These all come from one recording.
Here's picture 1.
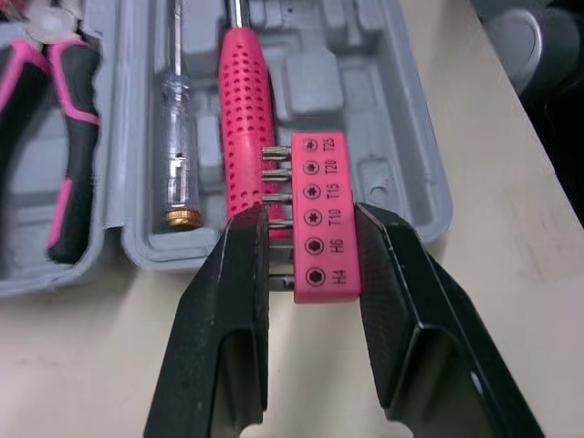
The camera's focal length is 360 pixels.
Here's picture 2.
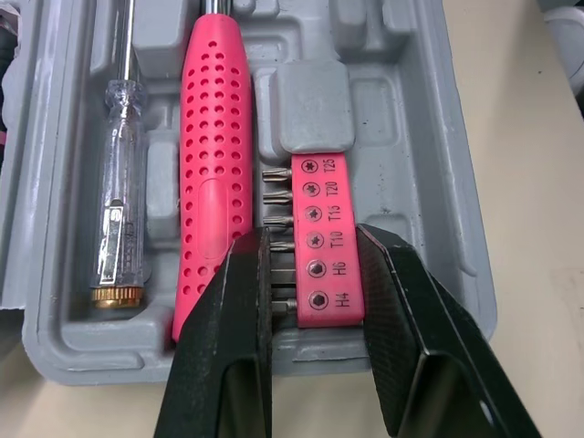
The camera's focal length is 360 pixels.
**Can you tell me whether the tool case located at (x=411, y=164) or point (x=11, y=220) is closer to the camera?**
Point (x=11, y=220) is nearer the lens.

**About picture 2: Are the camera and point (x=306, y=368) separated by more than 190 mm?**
nope

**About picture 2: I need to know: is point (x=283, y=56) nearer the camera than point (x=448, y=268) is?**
nope

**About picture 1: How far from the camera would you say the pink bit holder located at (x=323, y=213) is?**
Close to 94 mm.

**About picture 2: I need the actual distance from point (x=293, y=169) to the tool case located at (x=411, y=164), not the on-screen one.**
42 mm or so.

